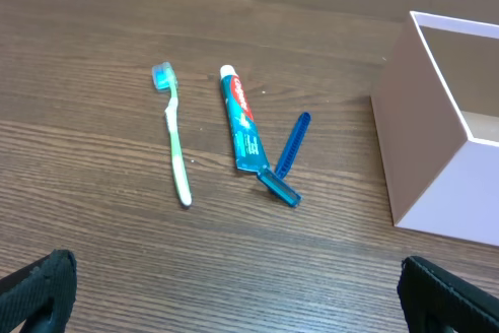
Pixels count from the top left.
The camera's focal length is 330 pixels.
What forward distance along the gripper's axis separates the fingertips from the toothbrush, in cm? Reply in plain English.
The forward offset of the toothbrush from the gripper's fingertips along the tool axis is 29.7 cm.
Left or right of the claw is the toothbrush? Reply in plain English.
Measured against the claw, the toothbrush lies left.
